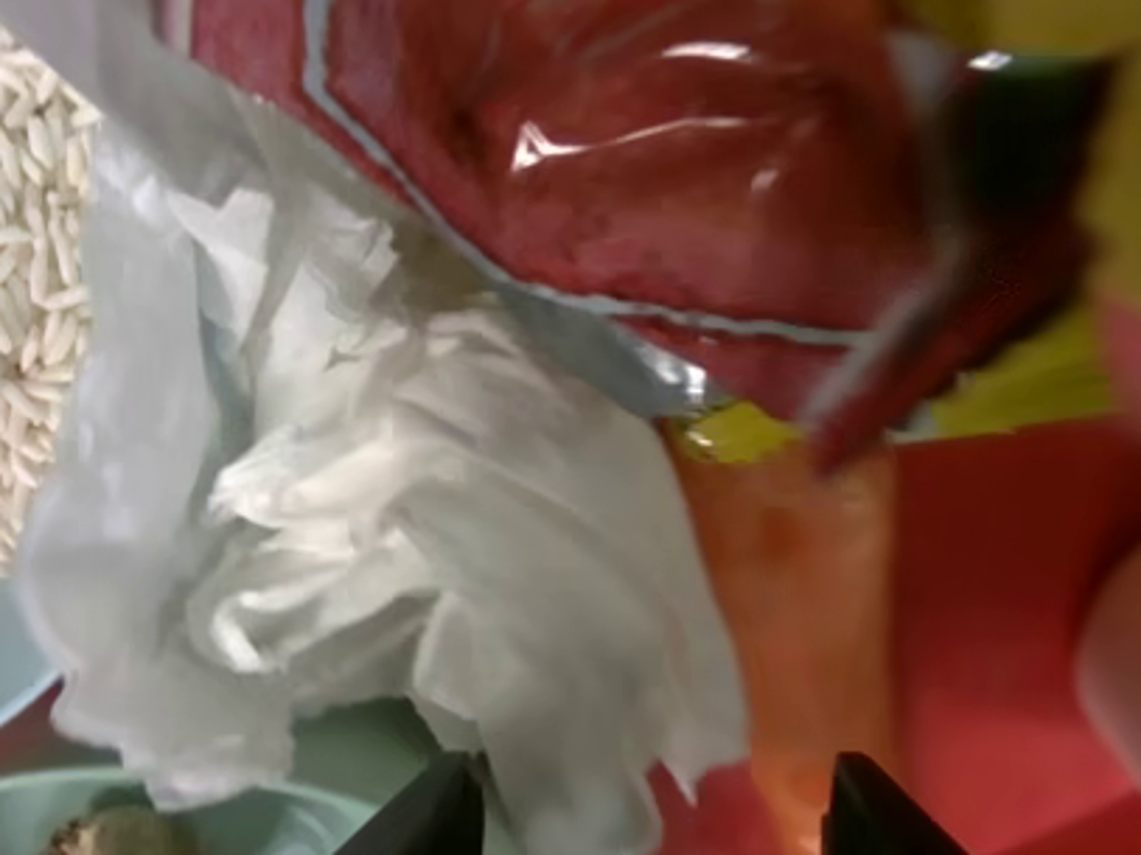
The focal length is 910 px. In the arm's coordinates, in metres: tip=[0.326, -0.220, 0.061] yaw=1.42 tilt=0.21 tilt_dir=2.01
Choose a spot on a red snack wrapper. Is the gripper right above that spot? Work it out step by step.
Red snack wrapper: pixel (663, 138)
Where the gripper would land: (630, 703)
Offset right in the picture ~ -0.003 m
Offset up in the picture ~ 0.064 m
Picture right, in the arm's axes = (cos(yaw), sin(yaw)) = (cos(1.42), sin(1.42)) = (0.150, 0.989)
Picture up, in the arm's axes = (-sin(yaw), cos(yaw)) = (-0.989, 0.150)
Move = offset right * picture right + offset up * picture up = -0.003 * (0.150, 0.989) + 0.064 * (-0.989, 0.150) = (-0.064, 0.007) m
Target = tip + move = (0.326, -0.220) + (-0.064, 0.007) = (0.262, -0.213) m
Distance to move = sqrt((-0.064)**2 + 0.007**2) = 0.064 m
Lined up (within 0.02 m)? 0.064 >= 0.02, so no
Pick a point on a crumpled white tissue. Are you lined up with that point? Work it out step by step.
Crumpled white tissue: pixel (413, 534)
Where the gripper would land: (630, 703)
Offset right in the picture ~ -0.025 m
Offset up in the picture ~ 0.024 m
Picture right, in the arm's axes = (cos(yaw), sin(yaw)) = (cos(1.42), sin(1.42)) = (0.150, 0.989)
Picture up, in the arm's axes = (-sin(yaw), cos(yaw)) = (-0.989, 0.150)
Move = offset right * picture right + offset up * picture up = -0.025 * (0.150, 0.989) + 0.024 * (-0.989, 0.150) = (-0.027, -0.021) m
Target = tip + move = (0.326, -0.220) + (-0.027, -0.021) = (0.299, -0.241) m
Distance to move = sqrt((-0.027)**2 + (-0.021)**2) = 0.034 m
Lined up (within 0.02 m)? 0.034 >= 0.02, so no
